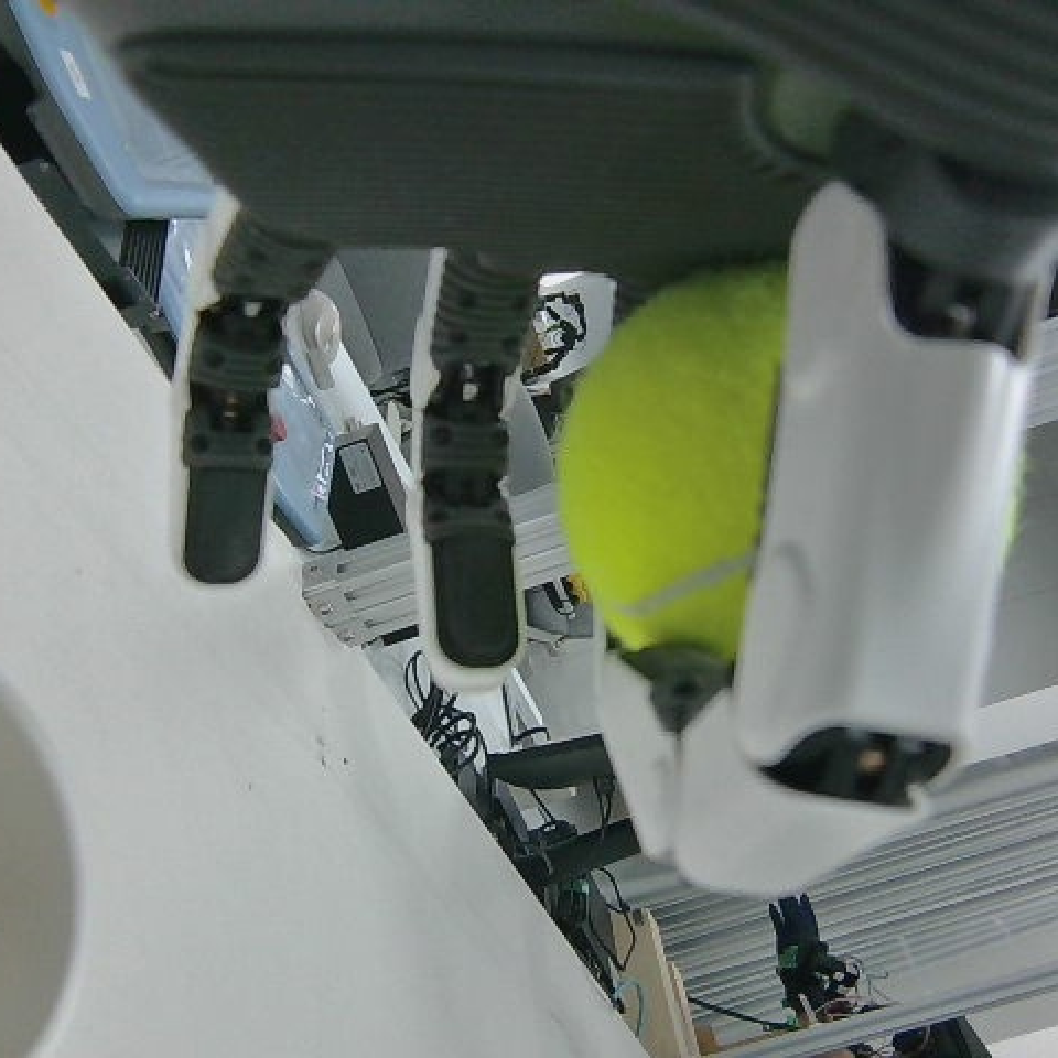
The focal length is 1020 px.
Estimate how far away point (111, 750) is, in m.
0.416
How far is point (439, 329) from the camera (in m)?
0.187
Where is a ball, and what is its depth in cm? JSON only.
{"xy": [699, 477], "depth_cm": 10.3}
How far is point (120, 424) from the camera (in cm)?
50.9
